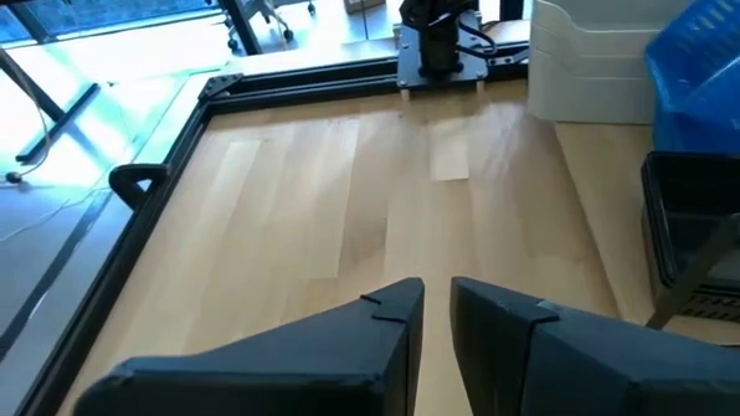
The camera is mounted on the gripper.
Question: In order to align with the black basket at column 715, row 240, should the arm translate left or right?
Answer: right

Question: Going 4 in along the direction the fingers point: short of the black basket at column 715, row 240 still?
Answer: no

